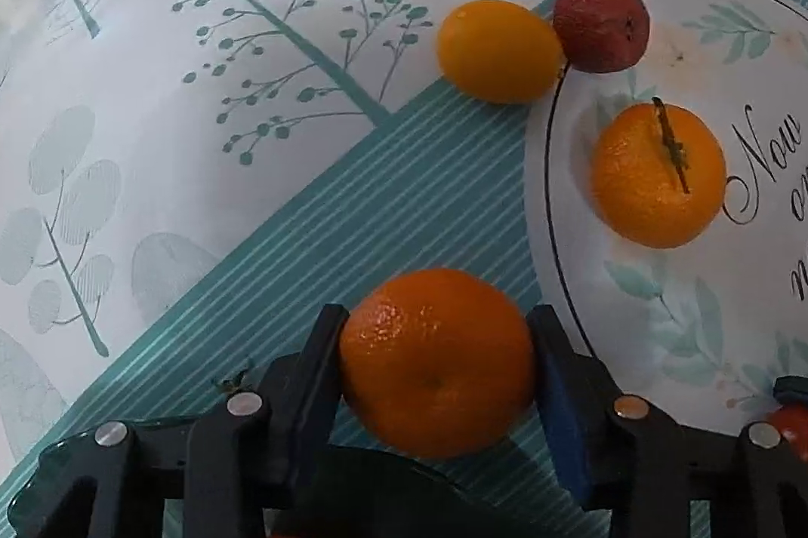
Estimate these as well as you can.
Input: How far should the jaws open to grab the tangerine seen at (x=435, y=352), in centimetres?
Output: 4.3 cm.
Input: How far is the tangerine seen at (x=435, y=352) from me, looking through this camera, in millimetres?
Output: 92 mm.
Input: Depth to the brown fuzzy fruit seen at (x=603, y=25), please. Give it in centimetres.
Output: 12.2 cm.
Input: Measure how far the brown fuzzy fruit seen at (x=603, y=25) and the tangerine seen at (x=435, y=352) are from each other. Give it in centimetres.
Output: 10.1 cm.
